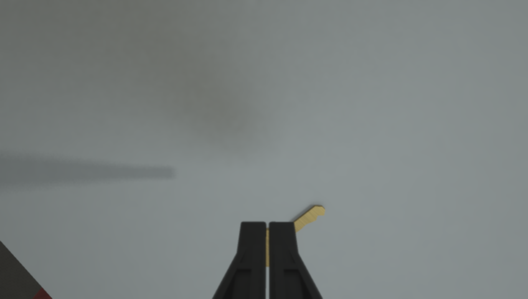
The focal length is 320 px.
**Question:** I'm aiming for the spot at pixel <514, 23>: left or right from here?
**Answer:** right

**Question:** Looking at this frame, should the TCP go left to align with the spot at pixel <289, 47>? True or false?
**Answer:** false

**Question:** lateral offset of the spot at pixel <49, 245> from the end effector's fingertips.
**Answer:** 13.9 cm to the left

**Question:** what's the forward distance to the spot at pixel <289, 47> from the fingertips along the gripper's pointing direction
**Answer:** ~5.4 cm

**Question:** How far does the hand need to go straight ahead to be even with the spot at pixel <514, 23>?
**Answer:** ~5.4 cm

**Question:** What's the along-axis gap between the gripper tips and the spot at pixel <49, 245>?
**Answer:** ~5.6 cm

